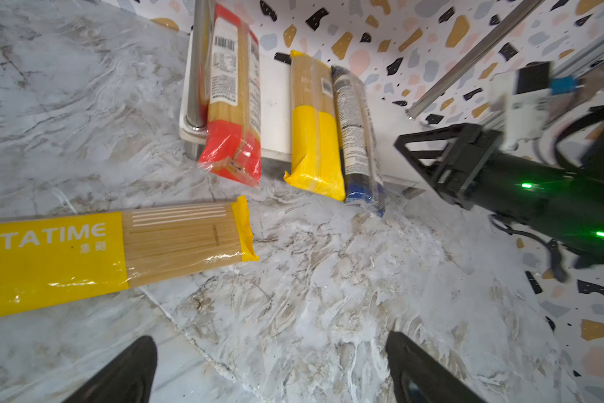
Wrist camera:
- To approach the chrome leg at pixel <197, 71> from its side facing away from the gripper, should you come in from the left or right, in the camera's view?
- left
- To slide the chrome leg at pixel <197, 71> to the horizontal centre of the photo, which way should it move, left or right?
- right
